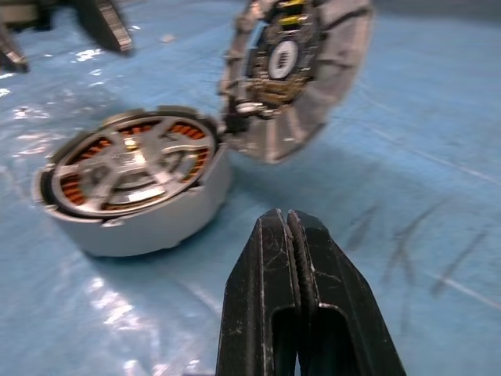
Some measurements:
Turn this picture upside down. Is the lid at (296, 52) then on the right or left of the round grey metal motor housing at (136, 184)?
Left

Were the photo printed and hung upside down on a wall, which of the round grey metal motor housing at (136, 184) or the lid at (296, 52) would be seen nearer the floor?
The lid

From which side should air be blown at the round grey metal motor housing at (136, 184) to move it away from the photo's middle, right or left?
Right

